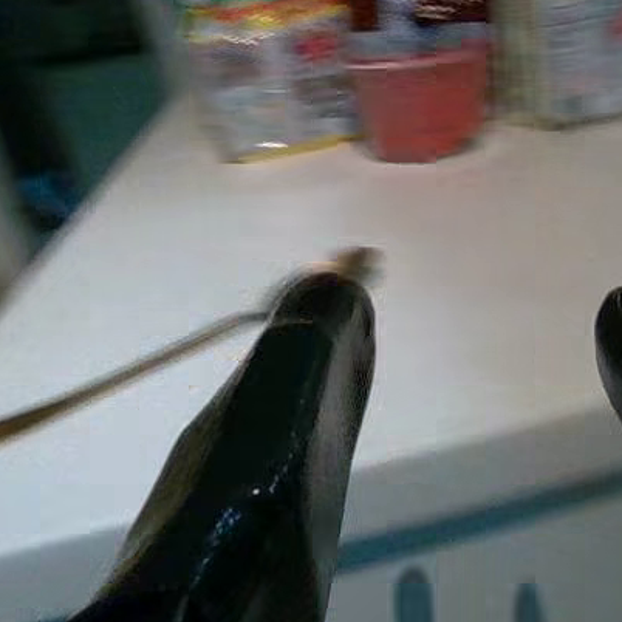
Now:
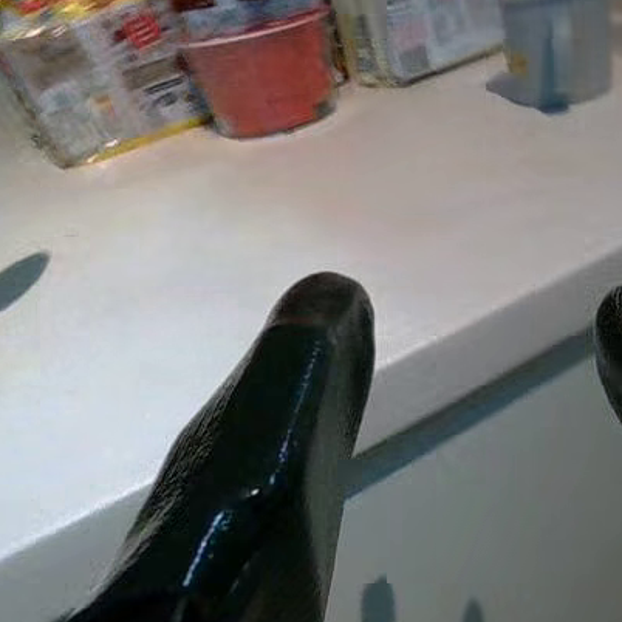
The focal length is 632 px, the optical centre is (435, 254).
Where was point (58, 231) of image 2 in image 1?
[201, 222]
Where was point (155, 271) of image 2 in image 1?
[263, 281]
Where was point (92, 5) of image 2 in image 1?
[279, 19]
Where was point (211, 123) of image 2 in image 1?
[363, 140]
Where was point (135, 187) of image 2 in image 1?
[278, 193]
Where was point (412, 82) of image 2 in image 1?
[568, 128]
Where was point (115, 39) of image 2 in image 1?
[294, 52]
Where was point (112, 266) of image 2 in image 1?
[230, 268]
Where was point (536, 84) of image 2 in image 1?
out of view
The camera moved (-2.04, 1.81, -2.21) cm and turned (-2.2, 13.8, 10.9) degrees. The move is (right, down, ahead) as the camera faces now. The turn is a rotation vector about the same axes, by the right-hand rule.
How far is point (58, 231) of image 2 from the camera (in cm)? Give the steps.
In image 1: (201, 222)
Lens distortion: small
Without the rotation = (201, 222) rotated by (2.2, -13.8, -10.9) degrees = (3, 258)
Shift in x = 3 − 58 = -55 px
Pixels from centre = 3 − 435 = -432 px
Depth = (focal length × move right − pixels from centre × move ahead) ÷ shift = (632 × (-2.04) − (-432) × (-2.21)) ÷ (-55) = (-1289.28 − 954.72) ÷ (-55) = -2244 ÷ (-55) = 40.8 cm
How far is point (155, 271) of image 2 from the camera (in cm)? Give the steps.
In image 1: (263, 281)
Lens distortion: small
Without the rotation = (263, 281) rotated by (2.2, -13.8, -10.9) degrees = (93, 309)
Shift in x = 93 − 155 = -62 px
Pixels from centre = 93 − 435 = -342 px
Depth = (focal length × move right − pixels from centre × move ahead) ÷ shift = (632 × (-2.04) − (-342) × (-2.21)) ÷ (-62) = (-1289.28 − 755.82) ÷ (-62) = -2045.1 ÷ (-62) = 33.0 cm
